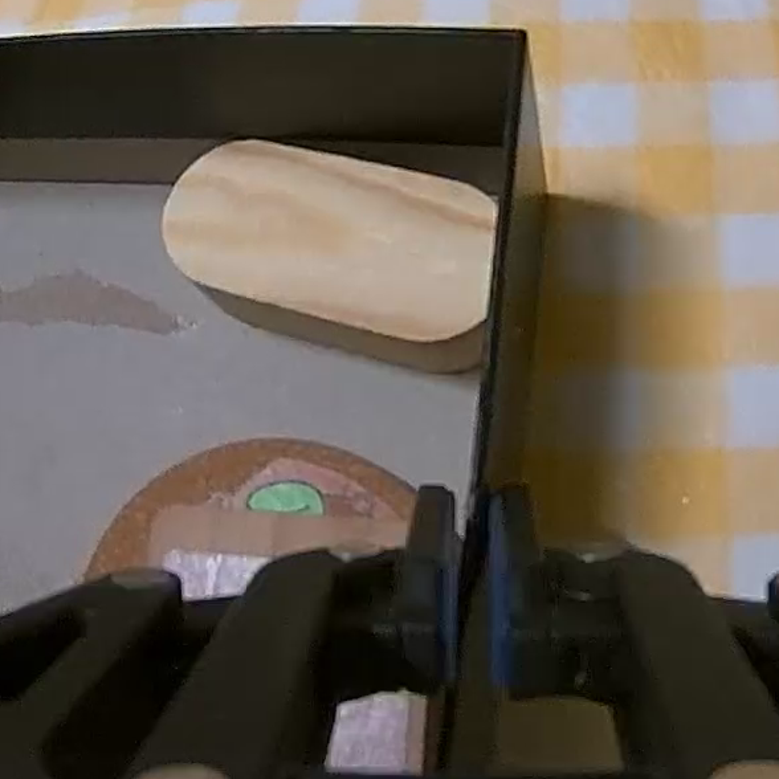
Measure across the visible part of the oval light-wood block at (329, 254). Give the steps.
Physical span ≈ 4.3 cm
Endpoints: (311, 338), (350, 158)
Span in pixels = √((350 - 311)² + (338 - 158)²) = 184 px
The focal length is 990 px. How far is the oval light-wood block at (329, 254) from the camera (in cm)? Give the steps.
Distance from the camera = focal length · physical span / span in pixels = 990 · 4.3 / 184 = 23.1 cm
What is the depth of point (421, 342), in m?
0.21
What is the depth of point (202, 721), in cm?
6.0
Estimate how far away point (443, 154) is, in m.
0.23
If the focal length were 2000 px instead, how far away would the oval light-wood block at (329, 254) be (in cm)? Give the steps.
Distance from the camera = focal length · physical span / span in pixels = 2000 · 4.3 / 184 = 46.7 cm
